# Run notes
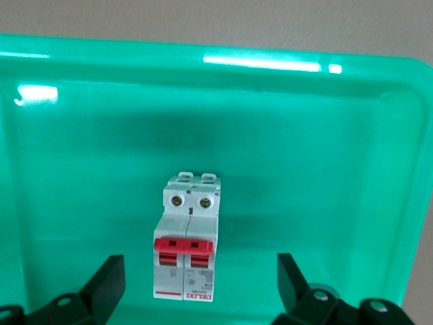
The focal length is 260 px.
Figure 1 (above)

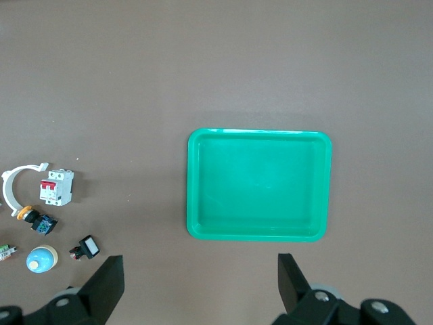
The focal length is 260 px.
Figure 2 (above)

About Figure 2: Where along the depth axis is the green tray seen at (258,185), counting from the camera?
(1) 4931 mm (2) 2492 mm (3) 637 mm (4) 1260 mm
(3) 637 mm
